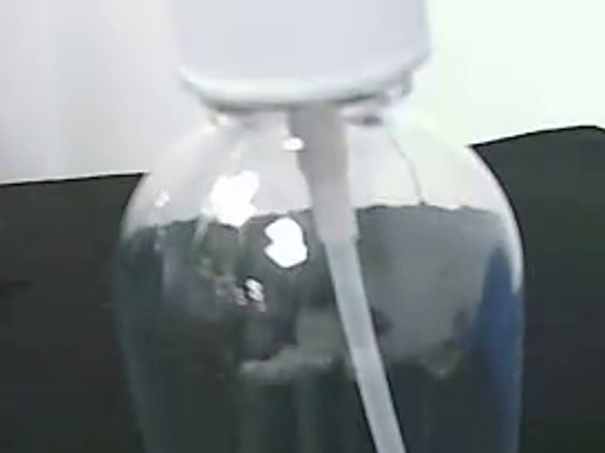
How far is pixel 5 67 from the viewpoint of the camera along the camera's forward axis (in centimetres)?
131.9

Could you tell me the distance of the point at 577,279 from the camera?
31.0 centimetres

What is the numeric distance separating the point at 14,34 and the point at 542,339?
44.47 inches

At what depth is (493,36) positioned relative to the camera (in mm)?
581

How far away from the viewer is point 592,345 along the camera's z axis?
0.873 ft

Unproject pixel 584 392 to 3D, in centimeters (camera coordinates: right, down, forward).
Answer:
(7.0, 4.1, 24.2)

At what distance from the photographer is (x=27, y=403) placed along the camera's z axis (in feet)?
0.758

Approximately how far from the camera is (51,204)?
34.3 centimetres

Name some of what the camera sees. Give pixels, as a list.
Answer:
- held bottle [325, 372]

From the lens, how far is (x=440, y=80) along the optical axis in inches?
24.63

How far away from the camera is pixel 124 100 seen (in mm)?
1087

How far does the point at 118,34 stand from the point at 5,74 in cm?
30.6

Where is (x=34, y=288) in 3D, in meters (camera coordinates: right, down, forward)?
(-0.074, 0.018, 0.287)
